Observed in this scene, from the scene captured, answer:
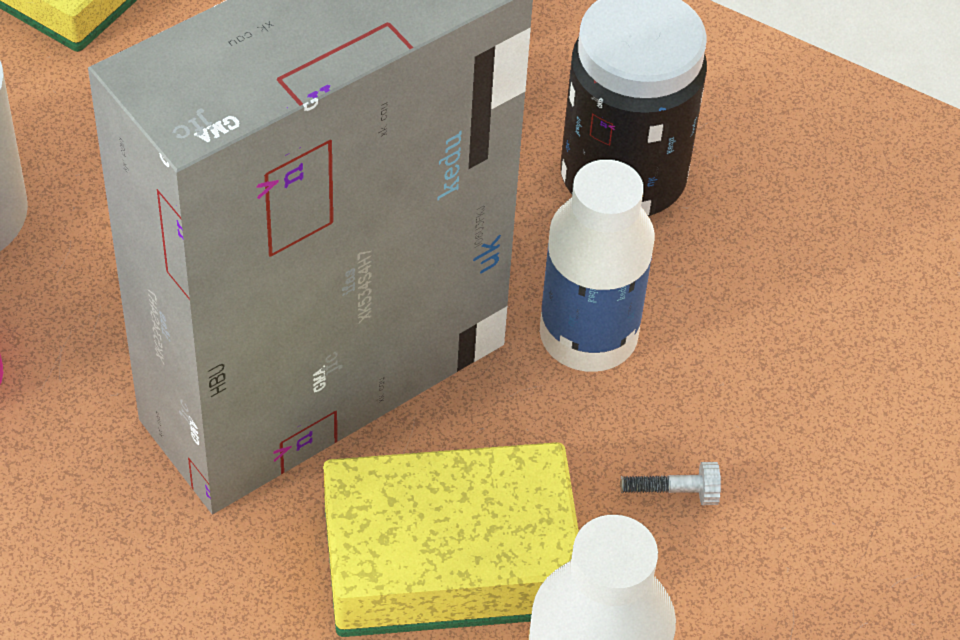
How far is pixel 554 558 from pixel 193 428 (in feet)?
0.527

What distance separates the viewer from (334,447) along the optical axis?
1027mm

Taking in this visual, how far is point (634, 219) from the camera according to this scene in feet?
3.241

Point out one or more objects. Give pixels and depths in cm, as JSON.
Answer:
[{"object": "sponge", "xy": [445, 536], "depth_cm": 95.9}, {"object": "box", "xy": [308, 217], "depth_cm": 88.6}]

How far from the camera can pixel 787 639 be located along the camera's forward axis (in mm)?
978

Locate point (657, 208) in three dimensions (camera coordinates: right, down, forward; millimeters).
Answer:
(85, -54, 1102)

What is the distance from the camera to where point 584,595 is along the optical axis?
0.821 metres

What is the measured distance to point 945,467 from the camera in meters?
1.033

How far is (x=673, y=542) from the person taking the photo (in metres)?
1.004

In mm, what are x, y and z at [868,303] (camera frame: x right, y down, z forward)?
(184, -8, 1086)

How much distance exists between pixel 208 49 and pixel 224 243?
0.240ft

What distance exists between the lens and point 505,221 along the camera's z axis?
0.984 m

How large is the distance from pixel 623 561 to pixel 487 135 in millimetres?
203

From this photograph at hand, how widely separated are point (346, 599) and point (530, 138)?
294 mm

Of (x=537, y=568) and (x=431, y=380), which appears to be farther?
(x=431, y=380)

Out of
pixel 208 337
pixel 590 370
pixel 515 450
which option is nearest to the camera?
pixel 208 337

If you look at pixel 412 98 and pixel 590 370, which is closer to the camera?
pixel 412 98

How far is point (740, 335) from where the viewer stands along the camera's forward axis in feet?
3.517
